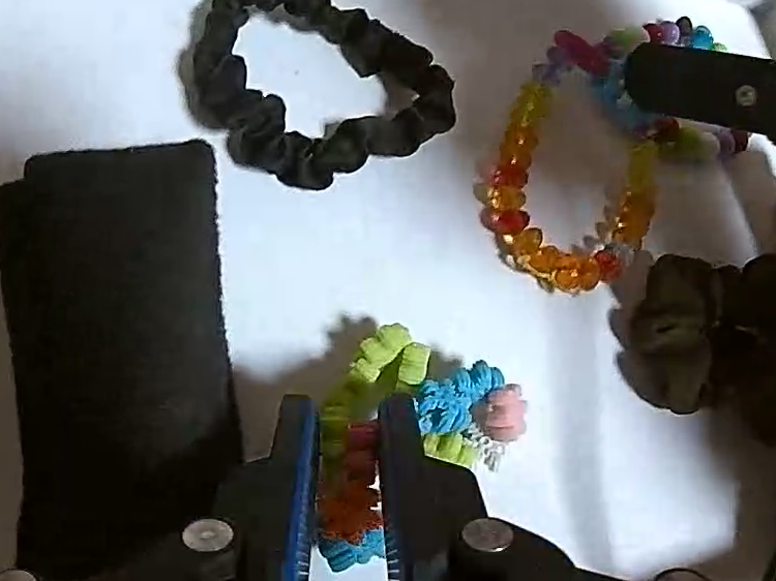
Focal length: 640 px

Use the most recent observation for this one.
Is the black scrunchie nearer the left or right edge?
Left.

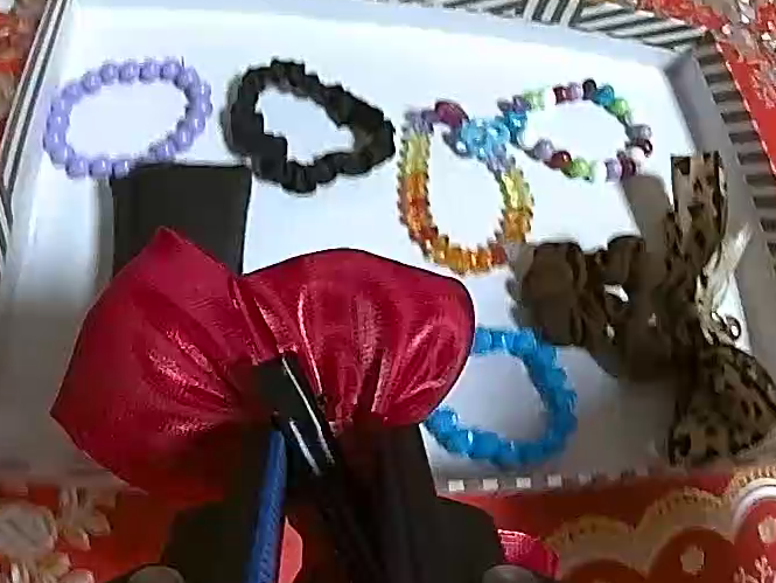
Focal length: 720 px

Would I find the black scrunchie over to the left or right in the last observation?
Left.

